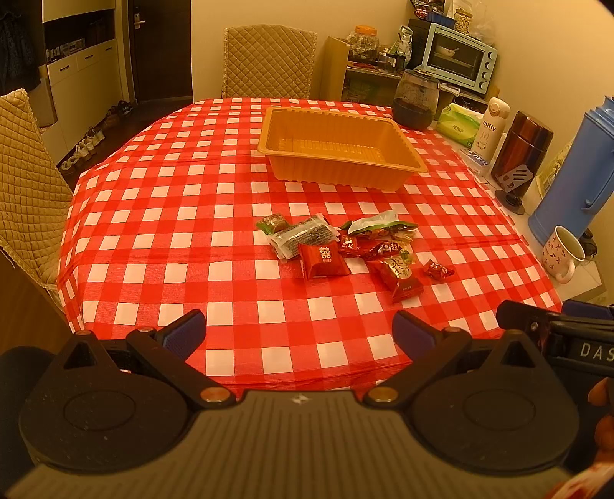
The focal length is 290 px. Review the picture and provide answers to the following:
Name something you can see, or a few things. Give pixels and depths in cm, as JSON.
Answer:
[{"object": "square red packet", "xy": [324, 260], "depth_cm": 32.2}, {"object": "empty orange tray", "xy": [341, 168], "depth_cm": 43.3}]

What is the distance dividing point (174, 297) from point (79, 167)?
7.459 feet

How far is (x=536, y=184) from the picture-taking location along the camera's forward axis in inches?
25.08

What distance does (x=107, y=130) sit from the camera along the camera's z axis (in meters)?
2.178

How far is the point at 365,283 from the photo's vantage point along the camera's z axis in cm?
33.3

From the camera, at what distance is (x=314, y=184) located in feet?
1.534

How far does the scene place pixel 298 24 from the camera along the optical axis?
1180mm

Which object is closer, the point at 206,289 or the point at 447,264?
the point at 206,289

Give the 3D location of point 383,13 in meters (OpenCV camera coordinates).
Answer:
(0.459, -1.248, 1.138)

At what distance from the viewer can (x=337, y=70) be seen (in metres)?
1.153

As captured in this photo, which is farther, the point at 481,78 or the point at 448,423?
the point at 481,78

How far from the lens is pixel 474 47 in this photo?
3.313 ft

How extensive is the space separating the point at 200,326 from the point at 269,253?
0.749 ft

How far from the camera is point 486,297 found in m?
0.332

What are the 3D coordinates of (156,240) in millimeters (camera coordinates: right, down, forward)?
(-190, -3, 348)

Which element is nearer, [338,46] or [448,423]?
[448,423]

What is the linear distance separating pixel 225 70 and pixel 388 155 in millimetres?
998

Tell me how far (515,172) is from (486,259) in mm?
285
